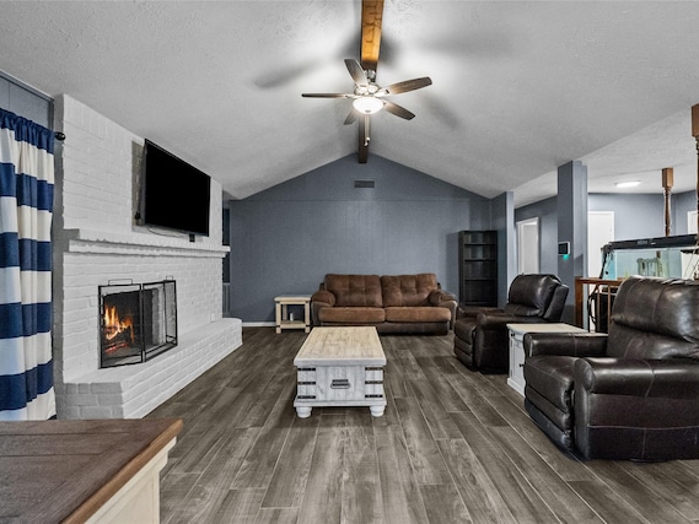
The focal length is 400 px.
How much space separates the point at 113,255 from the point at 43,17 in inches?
66.6

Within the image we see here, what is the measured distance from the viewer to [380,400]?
2980mm

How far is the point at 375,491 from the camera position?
1.97 meters

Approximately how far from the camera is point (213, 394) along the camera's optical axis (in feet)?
11.5

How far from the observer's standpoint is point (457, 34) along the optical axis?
3037mm

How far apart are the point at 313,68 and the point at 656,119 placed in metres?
3.06

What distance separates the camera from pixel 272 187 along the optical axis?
23.7 ft

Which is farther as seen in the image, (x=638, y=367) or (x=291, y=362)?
(x=291, y=362)

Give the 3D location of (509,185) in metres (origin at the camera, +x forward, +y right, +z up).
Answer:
(6.22, 2.53, 1.20)

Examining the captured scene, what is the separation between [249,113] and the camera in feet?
13.7

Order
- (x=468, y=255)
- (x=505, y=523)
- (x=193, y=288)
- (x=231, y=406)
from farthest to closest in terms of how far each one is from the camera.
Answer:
1. (x=468, y=255)
2. (x=193, y=288)
3. (x=231, y=406)
4. (x=505, y=523)

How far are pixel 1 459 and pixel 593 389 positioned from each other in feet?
7.94

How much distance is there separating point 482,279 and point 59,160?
20.4 ft

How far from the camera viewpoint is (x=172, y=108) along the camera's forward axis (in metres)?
3.51

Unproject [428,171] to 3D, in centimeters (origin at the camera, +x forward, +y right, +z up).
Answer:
(704, 140, 162)

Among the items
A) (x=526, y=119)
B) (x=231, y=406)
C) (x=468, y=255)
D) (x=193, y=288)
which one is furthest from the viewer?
(x=468, y=255)

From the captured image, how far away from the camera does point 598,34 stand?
8.56 feet

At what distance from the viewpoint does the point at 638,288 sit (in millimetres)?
2701

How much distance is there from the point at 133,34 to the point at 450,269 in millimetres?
5890

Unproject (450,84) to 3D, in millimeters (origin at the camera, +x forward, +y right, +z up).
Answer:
(3814, 974, 1717)

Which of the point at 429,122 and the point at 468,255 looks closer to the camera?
the point at 429,122

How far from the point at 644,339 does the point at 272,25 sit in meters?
3.33

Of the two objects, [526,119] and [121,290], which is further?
[526,119]
